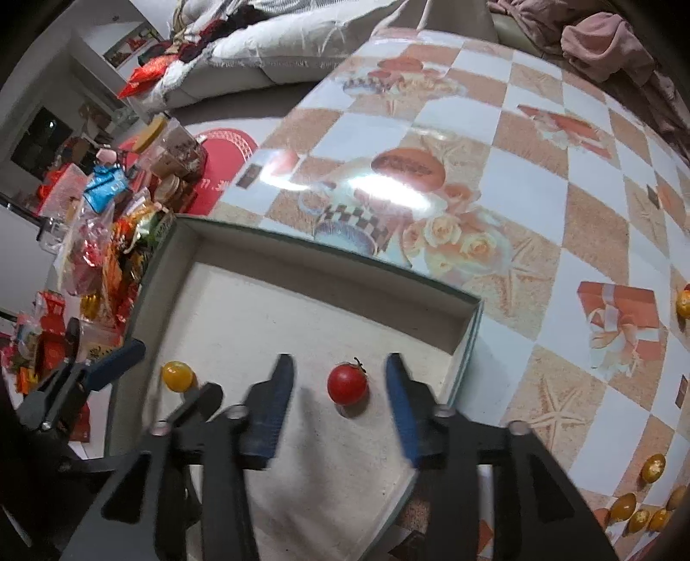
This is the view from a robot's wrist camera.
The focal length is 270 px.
Give me the depth of the yellow tomato at pixel (177, 376). Roughly is fine.
15 centimeters
I'd like to know the distance between the box floor at pixel (310, 310) and the red cherry tomato at pixel (347, 384). Roughly is fine.
5 centimeters
8.3 centimeters — is the box floor at pixel (310, 310) closer than that to the camera? Write 1 for yes and 0 for no.
0
The spot at pixel (270, 438) is how far from the camera? Roughly is fine.
7 centimeters
Tell me if the spot at pixel (123, 187) is nearer to the camera than 100 centimeters. Write 1 for yes and 0 for no.
1
What's the camera depth reading for the red cherry tomato at pixel (347, 384)? Roughly is fine.
12 centimeters
